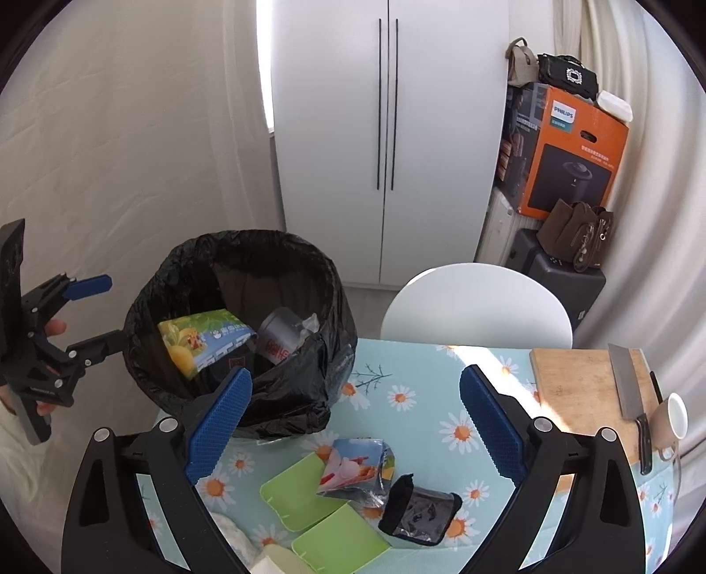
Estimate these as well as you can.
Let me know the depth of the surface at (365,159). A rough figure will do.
about 1077 millimetres
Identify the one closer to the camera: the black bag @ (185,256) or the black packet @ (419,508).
the black packet
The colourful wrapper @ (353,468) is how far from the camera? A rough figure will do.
about 261 millimetres
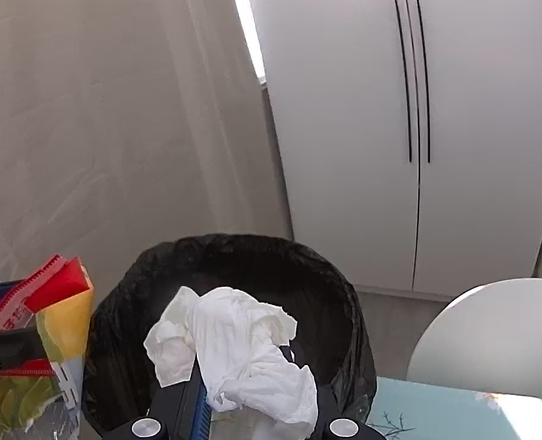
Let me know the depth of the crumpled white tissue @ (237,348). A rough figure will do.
about 100 millimetres
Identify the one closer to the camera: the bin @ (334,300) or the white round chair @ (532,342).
the bin
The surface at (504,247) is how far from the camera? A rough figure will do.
about 1169 millimetres
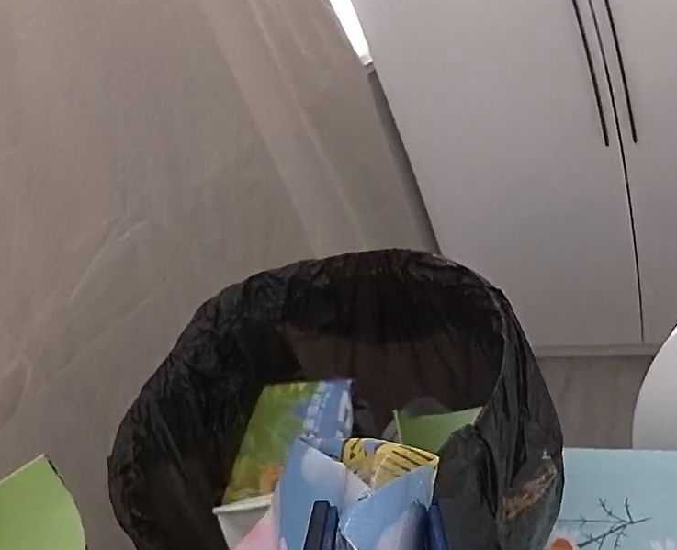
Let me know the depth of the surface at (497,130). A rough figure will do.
about 1211 millimetres
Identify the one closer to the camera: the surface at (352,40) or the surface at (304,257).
the surface at (304,257)
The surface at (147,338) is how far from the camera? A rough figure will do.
about 669 millimetres
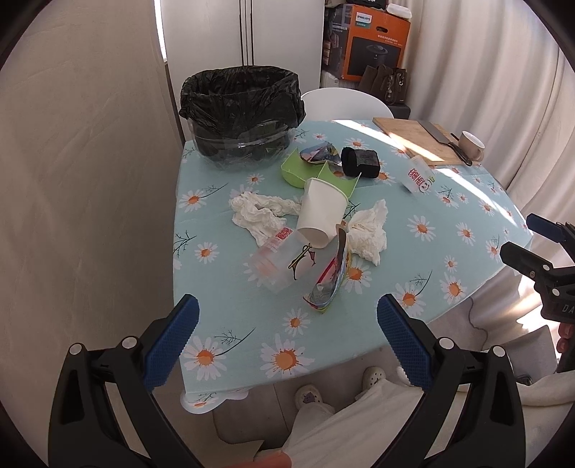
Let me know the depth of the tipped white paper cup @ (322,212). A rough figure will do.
about 326 millimetres
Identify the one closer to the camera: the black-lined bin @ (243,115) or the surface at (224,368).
the surface at (224,368)
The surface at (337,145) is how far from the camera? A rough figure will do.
about 528 millimetres
